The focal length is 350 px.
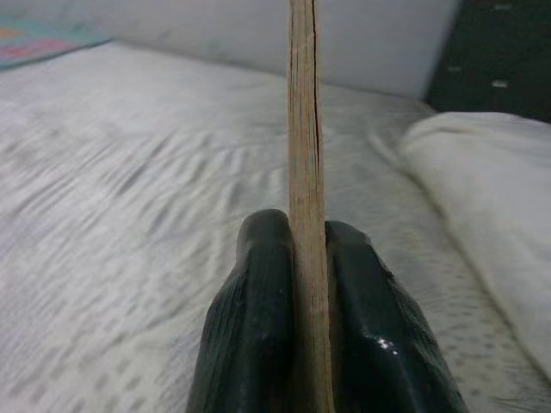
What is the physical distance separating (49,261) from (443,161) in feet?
1.81

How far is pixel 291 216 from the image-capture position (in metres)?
0.09

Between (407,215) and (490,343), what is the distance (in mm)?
246

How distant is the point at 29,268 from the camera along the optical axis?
325mm

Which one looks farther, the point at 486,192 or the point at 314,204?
the point at 486,192

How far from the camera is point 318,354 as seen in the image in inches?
2.65

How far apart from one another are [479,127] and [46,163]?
67.1cm

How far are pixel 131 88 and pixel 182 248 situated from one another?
648mm

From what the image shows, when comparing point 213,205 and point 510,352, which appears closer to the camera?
point 510,352

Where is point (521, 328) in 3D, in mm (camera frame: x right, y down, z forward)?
(239, 122, 345)

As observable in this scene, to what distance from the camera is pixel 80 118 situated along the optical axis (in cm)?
65.1

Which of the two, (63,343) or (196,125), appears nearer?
(63,343)

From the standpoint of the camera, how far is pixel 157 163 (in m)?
0.55

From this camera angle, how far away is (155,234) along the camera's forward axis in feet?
1.31

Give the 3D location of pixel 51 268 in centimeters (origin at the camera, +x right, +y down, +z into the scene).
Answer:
(-21.6, 5.9, 33.0)

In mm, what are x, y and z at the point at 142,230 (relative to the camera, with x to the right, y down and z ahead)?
(-158, 29, 403)

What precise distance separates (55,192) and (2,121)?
268 mm

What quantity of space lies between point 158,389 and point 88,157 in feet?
1.31

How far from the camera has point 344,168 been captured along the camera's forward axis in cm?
68.8

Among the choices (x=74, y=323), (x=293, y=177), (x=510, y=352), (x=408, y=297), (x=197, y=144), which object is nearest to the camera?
(x=408, y=297)

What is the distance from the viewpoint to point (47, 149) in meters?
0.53

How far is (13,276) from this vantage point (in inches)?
12.38

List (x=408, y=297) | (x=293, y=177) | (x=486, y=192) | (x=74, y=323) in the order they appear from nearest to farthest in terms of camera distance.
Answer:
(x=408, y=297) < (x=293, y=177) < (x=74, y=323) < (x=486, y=192)
